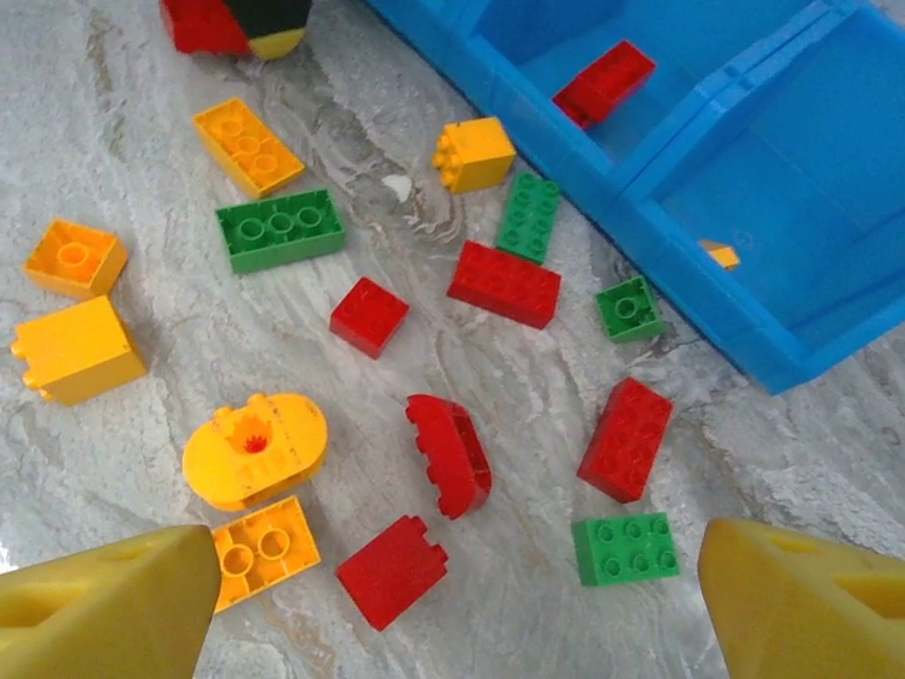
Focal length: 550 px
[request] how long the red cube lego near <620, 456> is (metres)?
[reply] 0.066 metres
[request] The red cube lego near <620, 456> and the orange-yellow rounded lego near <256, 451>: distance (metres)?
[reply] 0.188 metres
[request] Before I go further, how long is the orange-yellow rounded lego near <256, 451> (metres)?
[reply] 0.063 metres
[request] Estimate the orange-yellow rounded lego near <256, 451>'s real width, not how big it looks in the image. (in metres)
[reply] 0.043 metres
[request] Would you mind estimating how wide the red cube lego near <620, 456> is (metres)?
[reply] 0.035 metres
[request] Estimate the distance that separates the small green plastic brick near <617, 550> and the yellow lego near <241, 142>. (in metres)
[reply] 0.307 metres
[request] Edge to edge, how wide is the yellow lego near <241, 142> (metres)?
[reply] 0.035 metres
